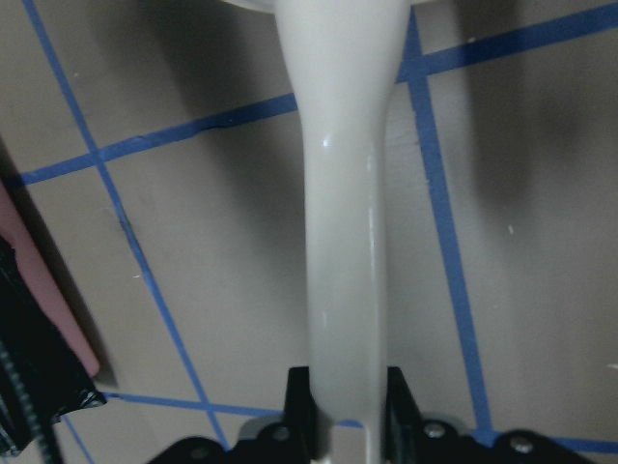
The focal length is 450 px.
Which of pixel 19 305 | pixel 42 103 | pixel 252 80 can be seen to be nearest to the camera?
pixel 252 80

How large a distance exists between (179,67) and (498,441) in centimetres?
25.5

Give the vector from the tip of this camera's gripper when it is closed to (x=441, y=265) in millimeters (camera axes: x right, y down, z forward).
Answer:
(63, -40, 97)

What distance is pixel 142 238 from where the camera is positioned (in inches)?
13.73

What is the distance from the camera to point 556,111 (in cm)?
20.3

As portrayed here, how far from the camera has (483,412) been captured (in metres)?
0.289

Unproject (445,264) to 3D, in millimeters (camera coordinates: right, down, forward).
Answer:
(77, 18, 256)

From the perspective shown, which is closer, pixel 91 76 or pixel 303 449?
pixel 303 449

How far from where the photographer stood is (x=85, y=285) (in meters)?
0.405

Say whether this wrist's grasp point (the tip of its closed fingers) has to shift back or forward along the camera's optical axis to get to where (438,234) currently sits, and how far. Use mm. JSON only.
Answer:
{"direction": "forward", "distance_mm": 90}

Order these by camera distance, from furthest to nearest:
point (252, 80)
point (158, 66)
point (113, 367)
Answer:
1. point (113, 367)
2. point (158, 66)
3. point (252, 80)

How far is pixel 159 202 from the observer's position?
1.066 feet

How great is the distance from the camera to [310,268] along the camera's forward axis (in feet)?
0.421

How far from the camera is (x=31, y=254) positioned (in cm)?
39.6

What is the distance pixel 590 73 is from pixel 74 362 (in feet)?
1.451

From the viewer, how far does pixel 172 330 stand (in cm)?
38.2

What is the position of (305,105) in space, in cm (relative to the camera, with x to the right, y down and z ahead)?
(-0.1, -3.6, 12.5)

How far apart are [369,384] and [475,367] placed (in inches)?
6.98

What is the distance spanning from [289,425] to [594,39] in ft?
0.639

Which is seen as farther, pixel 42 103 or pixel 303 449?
pixel 42 103

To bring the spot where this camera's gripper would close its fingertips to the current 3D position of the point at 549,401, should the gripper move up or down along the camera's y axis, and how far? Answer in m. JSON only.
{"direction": "down", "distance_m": 0.042}

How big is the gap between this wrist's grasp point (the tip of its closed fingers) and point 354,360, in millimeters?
40

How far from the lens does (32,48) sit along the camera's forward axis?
312mm

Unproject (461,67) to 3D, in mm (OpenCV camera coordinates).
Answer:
(71, -79, 211)

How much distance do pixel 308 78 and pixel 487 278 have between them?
0.577 ft

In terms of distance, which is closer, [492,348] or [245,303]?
[492,348]
